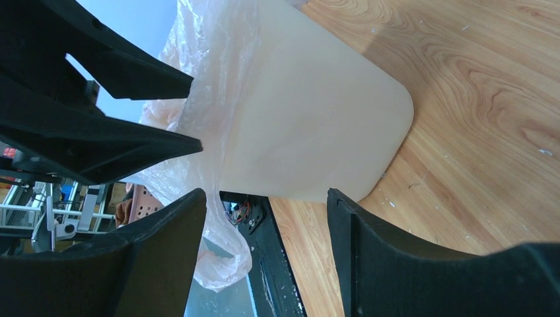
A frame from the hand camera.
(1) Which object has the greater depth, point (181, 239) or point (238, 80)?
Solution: point (238, 80)
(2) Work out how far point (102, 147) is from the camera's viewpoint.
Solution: 186mm
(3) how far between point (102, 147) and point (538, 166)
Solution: 344mm
